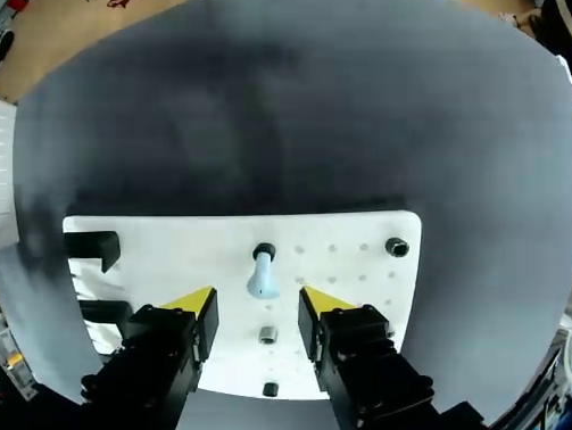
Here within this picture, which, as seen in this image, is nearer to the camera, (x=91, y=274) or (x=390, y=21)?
(x=390, y=21)

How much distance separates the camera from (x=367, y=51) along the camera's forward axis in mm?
131

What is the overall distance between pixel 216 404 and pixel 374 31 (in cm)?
34.9

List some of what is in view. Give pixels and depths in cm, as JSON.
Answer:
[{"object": "pale blue earbud", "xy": [259, 275], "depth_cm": 11.6}]

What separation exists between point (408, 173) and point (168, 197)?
0.532 feet

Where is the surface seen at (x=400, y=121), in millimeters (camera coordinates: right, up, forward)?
(76, 60, 137)

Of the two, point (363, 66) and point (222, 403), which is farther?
point (222, 403)

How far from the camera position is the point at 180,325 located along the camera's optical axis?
0.071 metres

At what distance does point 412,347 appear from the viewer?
0.156 metres

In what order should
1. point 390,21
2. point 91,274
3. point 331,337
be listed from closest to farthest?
point 331,337 < point 390,21 < point 91,274

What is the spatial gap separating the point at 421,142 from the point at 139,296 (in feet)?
0.773

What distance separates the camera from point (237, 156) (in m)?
0.147

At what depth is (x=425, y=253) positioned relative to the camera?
0.479 ft

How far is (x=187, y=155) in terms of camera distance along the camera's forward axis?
149mm

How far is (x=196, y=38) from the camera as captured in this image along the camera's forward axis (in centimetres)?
13.7

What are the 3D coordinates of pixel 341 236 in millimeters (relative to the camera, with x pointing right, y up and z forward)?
(33, -13, 142)

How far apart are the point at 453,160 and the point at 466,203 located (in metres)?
0.032

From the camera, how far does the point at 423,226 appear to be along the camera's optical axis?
5.67 inches
